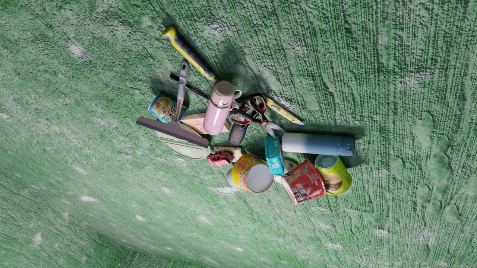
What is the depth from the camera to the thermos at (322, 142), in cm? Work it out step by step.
Edges: (281, 141), (355, 147)
Actual size across the view ≈ 23.1 cm
Size in the image = √((355 - 281)² + (147 - 141)²) = 74 px
Focal length ≈ 340 px
Distance from the camera = focal length × actual size / size in the image = 340 × 23.1 / 74 = 106.1 cm
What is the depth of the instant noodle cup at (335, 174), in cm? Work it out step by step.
Edges: (321, 154), (339, 194)
Actual size across the view ≈ 14.5 cm
Size in the image = √((339 - 321)² + (194 - 154)²) = 44 px
Distance from the camera = focal length × actual size / size in the image = 340 × 14.5 / 44 = 112.0 cm
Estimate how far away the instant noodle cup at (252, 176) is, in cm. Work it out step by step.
Edges: (235, 162), (270, 187)
Actual size across the view ≈ 15.3 cm
Size in the image = √((270 - 235)² + (187 - 162)²) = 43 px
Distance from the camera = focal length × actual size / size in the image = 340 × 15.3 / 43 = 121.0 cm
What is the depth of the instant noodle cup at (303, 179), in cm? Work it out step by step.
Edges: (306, 159), (324, 195)
Actual size across the view ≈ 13.7 cm
Size in the image = √((324 - 306)² + (195 - 159)²) = 40 px
Distance from the camera = focal length × actual size / size in the image = 340 × 13.7 / 40 = 116.5 cm
